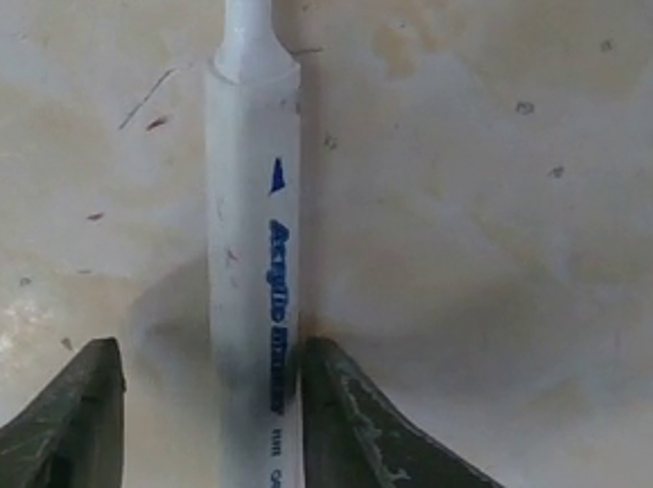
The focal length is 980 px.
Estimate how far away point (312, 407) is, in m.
0.133
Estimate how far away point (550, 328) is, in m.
0.141
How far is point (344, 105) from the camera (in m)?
0.130
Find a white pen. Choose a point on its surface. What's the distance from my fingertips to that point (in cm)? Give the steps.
Where the fingertips would meet: at (216, 354), depth: about 14.9 cm
White pen: at (251, 247), depth: about 13.4 cm
Forward = object depth - fingertip depth = 13.4 - 14.9 = -1.5 cm
Right of the fingertips: about 0.5 cm
Down from the fingertips: about -1.7 cm
Straight-line distance = sqrt(forward^2 + right^2 + down^2) = sqrt((-1.5)^2 + 0.5^2 + (-1.7)^2) = 2.3 cm
